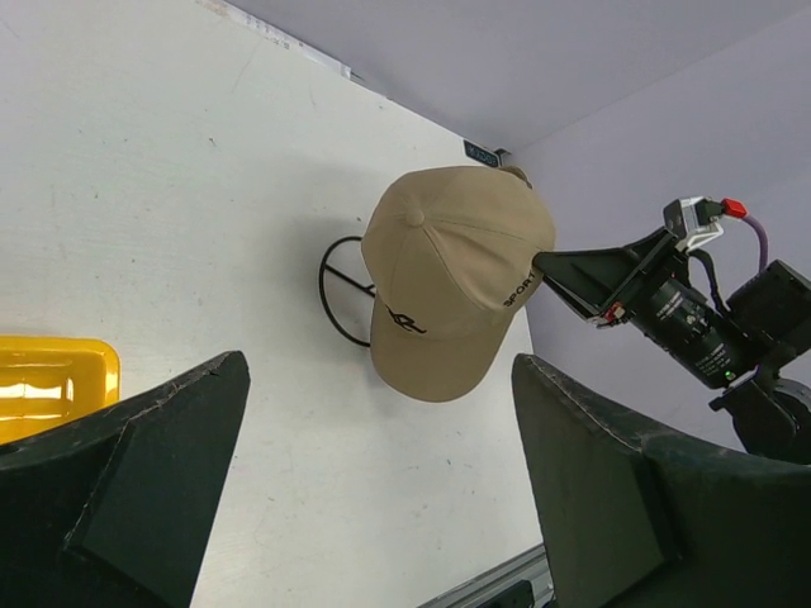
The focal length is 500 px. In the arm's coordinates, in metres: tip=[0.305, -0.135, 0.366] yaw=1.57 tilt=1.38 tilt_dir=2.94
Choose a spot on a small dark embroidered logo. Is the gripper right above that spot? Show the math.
Small dark embroidered logo: pixel (401, 319)
Spot straight below the gripper: (63, 456)
Error right in the image ≈ 0.237 m
Error up in the image ≈ 0.146 m
Image right, in the arm's axes = (cos(yaw), sin(yaw)) = (cos(1.57), sin(1.57)) = (0.001, 1.000)
Image up, in the arm's axes = (-sin(yaw), cos(yaw)) = (-1.000, 0.001)
Move = error right × image right + error up × image up = 0.237 × (0.001, 1.000) + 0.146 × (-1.000, 0.001) = (-0.146, 0.237) m
Target = tip + move = (0.305, -0.135) + (-0.146, 0.237) = (0.159, 0.102) m
Length of the move = √((-0.146)² + 0.237²) = 0.278 m
Lined up (within 0.02 m)? 0.278 ≥ 0.02, so no
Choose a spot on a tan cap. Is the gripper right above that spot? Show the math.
Tan cap: pixel (454, 237)
Spot straight below the gripper: (63, 456)
Error right in the image ≈ 0.209 m
Error up in the image ≈ 0.191 m
Image right, in the arm's axes = (cos(yaw), sin(yaw)) = (cos(1.57), sin(1.57)) = (0.001, 1.000)
Image up, in the arm's axes = (-sin(yaw), cos(yaw)) = (-1.000, 0.001)
Move = error right × image right + error up × image up = 0.209 × (0.001, 1.000) + 0.191 × (-1.000, 0.001) = (-0.191, 0.209) m
Target = tip + move = (0.305, -0.135) + (-0.191, 0.209) = (0.114, 0.074) m
Length of the move = √((-0.191)² + 0.209²) = 0.283 m
Lined up (within 0.02 m)? 0.283 ≥ 0.02, so no
